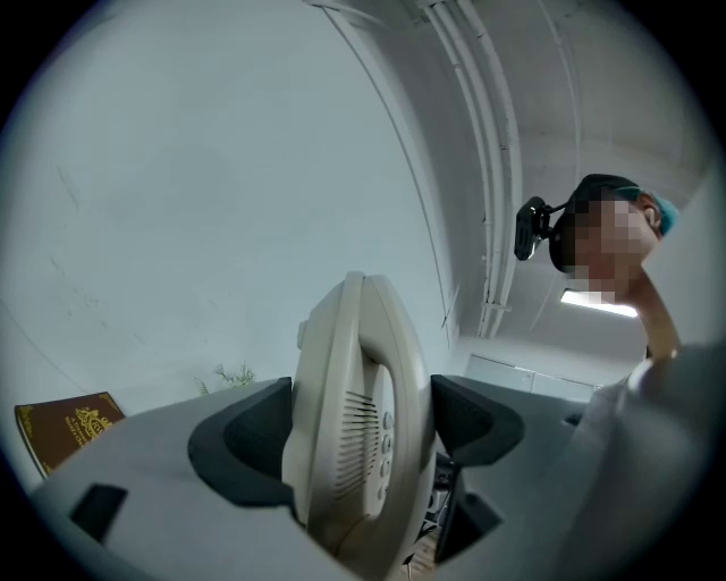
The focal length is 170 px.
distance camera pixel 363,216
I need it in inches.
approximately 23.2 inches

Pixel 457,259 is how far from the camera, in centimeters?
approximately 167.0 centimeters

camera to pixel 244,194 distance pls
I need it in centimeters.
approximately 30.8 centimeters

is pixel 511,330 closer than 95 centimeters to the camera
no

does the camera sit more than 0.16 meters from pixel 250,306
yes

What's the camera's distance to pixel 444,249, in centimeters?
approximately 130.3 centimeters

